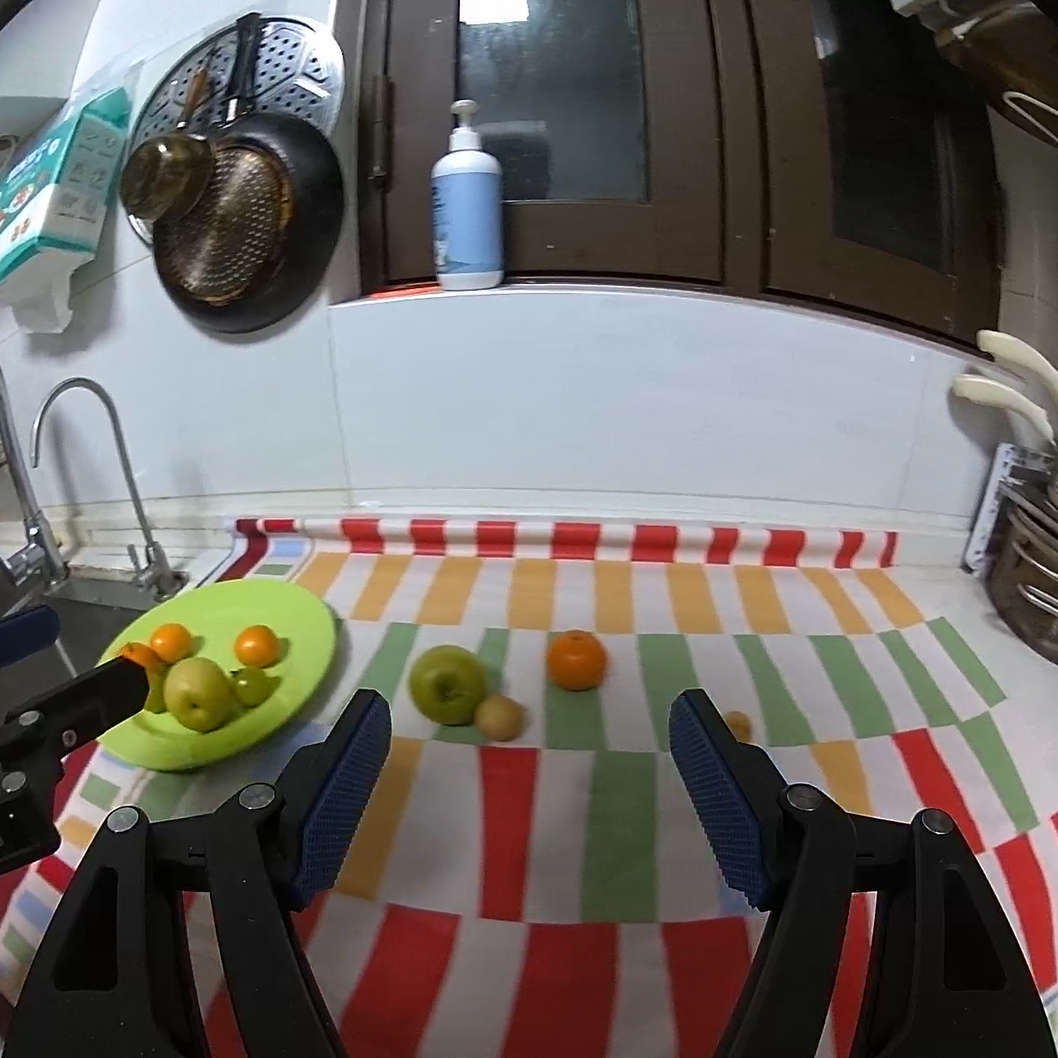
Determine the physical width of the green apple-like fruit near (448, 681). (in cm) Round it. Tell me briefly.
About 5 centimetres across.
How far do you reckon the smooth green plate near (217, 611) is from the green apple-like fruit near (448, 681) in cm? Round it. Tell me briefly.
About 25 centimetres.
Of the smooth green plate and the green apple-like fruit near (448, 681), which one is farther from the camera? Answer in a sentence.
That's the smooth green plate.
